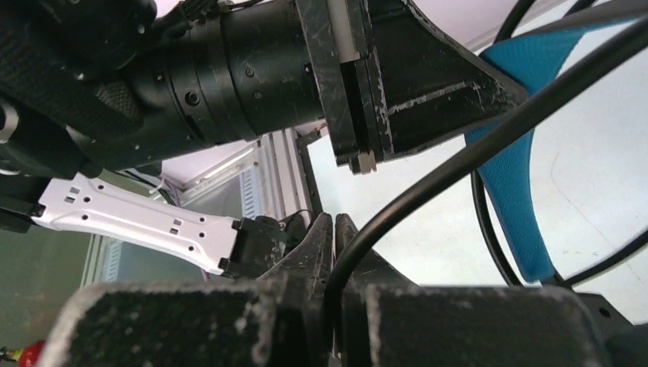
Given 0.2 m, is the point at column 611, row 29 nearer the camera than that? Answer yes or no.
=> no
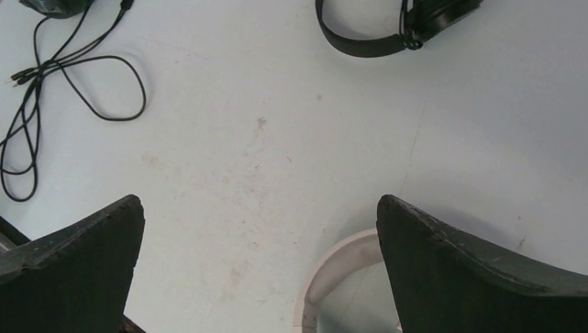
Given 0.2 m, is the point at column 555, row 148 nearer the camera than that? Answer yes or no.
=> no
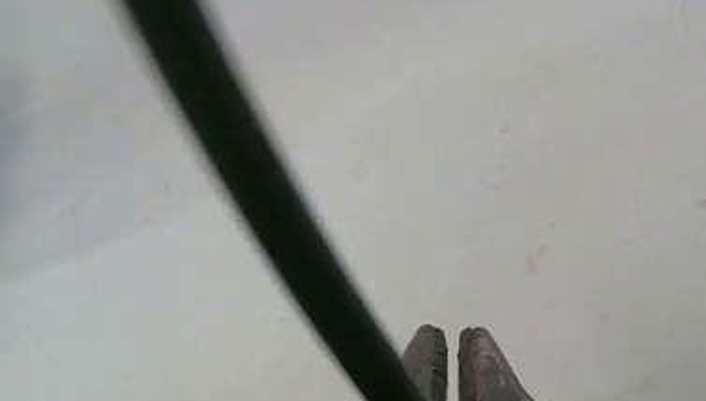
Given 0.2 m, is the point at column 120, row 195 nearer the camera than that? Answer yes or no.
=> no
